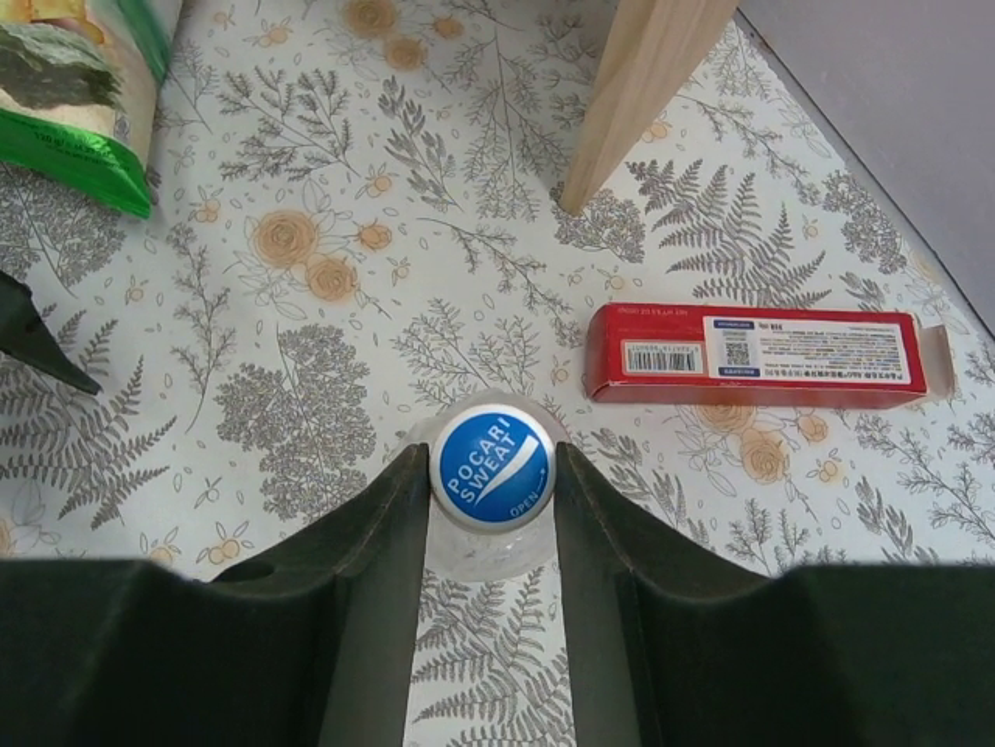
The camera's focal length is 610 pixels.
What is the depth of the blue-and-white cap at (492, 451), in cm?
14.5
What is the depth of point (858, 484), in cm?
36.5
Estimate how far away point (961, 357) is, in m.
0.393
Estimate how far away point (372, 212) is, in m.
0.389
